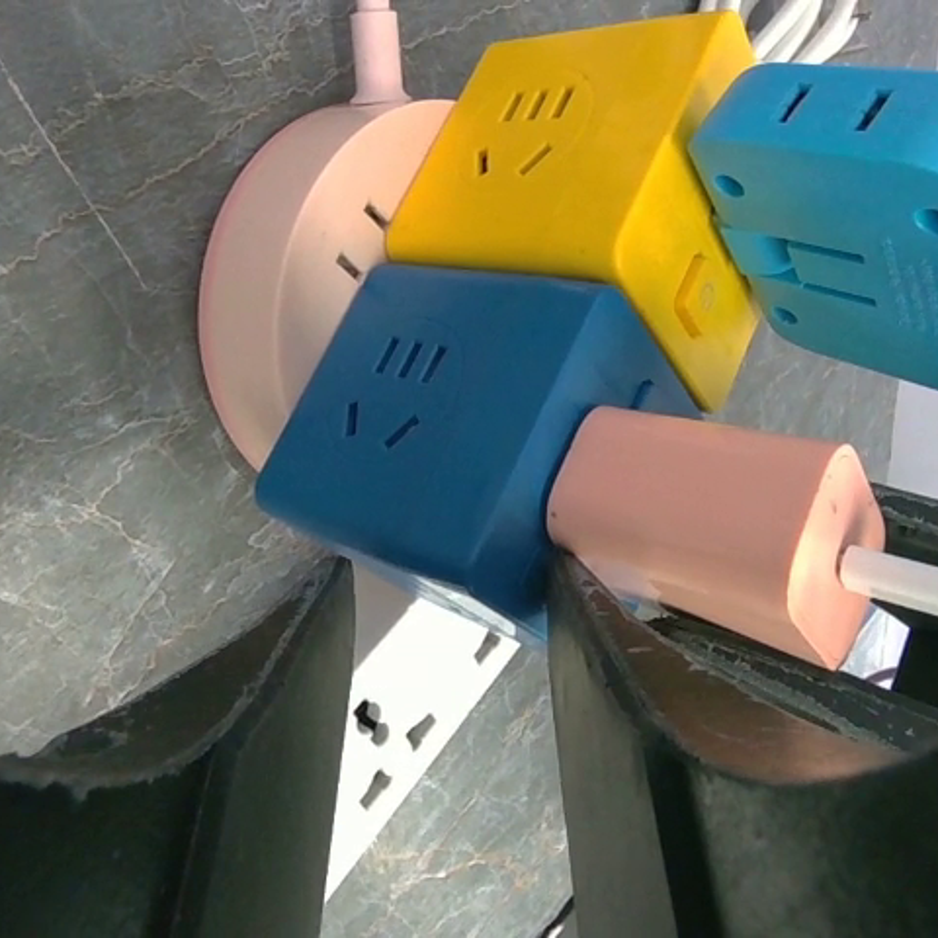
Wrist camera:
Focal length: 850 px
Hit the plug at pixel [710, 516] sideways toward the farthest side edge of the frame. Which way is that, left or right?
Left
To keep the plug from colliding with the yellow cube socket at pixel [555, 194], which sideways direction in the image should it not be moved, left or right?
Left
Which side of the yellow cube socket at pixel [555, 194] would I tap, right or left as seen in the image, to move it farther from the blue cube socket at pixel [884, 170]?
Right
